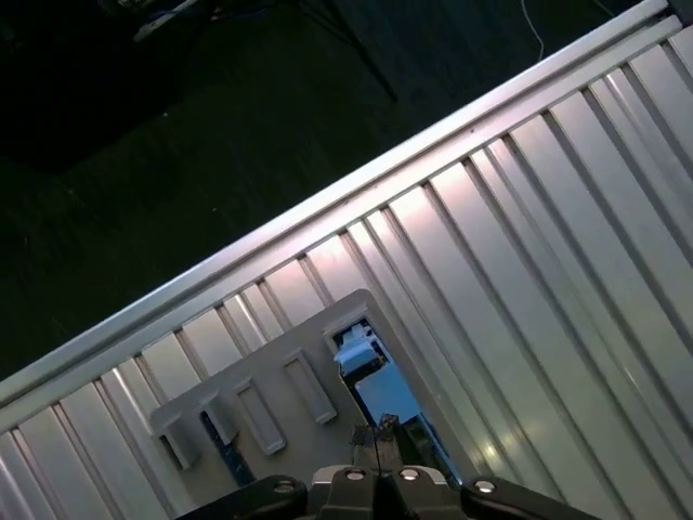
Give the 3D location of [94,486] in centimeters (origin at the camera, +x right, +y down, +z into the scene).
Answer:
(-20.6, 18.1, 34.6)

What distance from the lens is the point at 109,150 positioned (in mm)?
1170

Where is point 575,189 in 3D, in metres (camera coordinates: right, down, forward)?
(0.190, -0.063, 0.354)

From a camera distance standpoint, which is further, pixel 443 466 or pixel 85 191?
pixel 85 191

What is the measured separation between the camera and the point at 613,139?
1.168ft

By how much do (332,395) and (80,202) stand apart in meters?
1.133

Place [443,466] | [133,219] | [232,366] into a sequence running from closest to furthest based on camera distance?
[443,466], [232,366], [133,219]

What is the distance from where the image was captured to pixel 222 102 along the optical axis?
117.7 centimetres

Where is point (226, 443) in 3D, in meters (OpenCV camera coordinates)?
(-0.089, 0.133, 0.317)

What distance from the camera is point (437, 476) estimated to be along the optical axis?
0.114 meters

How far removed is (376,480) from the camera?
0.375ft

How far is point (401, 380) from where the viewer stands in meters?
0.194

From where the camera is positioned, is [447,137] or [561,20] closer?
[447,137]

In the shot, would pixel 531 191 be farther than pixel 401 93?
No

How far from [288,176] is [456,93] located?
52.0 centimetres

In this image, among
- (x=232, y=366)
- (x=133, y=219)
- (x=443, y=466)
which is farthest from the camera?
(x=133, y=219)

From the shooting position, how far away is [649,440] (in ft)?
1.133

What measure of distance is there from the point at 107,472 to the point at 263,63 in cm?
111.1

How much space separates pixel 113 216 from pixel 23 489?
37.64 inches

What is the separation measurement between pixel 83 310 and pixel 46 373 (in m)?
0.943

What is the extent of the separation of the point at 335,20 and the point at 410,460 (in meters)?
1.168

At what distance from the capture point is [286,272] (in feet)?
1.159

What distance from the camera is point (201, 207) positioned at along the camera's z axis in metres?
1.165
